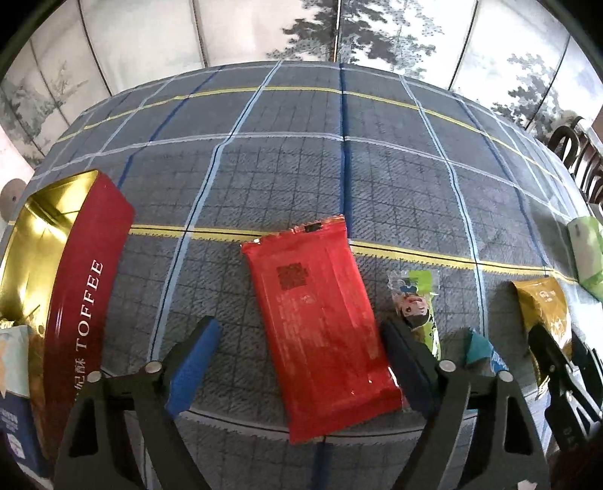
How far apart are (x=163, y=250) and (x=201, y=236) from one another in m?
0.030

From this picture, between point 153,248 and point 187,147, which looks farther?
point 187,147

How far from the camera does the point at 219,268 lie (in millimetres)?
132

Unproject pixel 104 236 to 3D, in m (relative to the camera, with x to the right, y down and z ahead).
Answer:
(-0.134, -0.013, 0.116)

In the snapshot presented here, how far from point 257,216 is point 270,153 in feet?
0.210

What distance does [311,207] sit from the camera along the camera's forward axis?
151 millimetres

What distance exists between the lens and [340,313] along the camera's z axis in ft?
0.355

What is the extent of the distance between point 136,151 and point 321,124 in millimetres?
201

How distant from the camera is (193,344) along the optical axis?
8.3cm

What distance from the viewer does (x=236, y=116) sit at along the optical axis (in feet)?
0.671

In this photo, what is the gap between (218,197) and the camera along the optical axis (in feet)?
0.510

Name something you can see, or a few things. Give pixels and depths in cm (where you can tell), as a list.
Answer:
- checked tablecloth (339, 170): 16.7 cm
- small green candy (418, 302): 10.7 cm
- red snack packet (313, 294): 11.3 cm
- red TOFFEE tin (87, 264)
- blue box (15, 396)

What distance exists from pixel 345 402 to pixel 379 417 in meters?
0.028

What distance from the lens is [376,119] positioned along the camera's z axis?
0.670 feet

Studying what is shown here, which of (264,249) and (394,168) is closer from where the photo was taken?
(264,249)

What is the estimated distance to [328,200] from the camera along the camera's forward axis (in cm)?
15.4

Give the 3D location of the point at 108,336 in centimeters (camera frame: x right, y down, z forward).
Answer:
(-13.0, 5.4, 11.0)

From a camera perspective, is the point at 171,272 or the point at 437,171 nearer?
the point at 171,272
